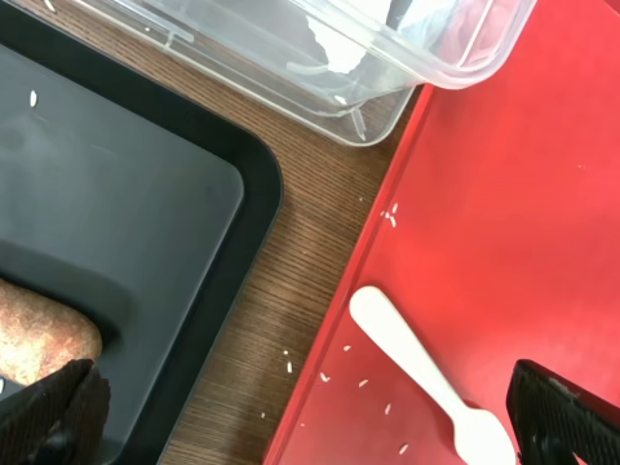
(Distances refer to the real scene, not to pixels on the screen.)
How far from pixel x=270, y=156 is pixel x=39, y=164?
Approximately 4.1 inches.

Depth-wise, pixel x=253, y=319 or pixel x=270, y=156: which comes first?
Pixel x=270, y=156 is closest.

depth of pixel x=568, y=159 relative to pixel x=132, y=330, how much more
Around 2.8 inches, I think.

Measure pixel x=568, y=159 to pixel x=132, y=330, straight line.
About 11.0 inches apart.

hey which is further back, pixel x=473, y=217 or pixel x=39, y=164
Pixel x=473, y=217 is the more distant one.

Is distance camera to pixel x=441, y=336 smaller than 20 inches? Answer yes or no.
Yes

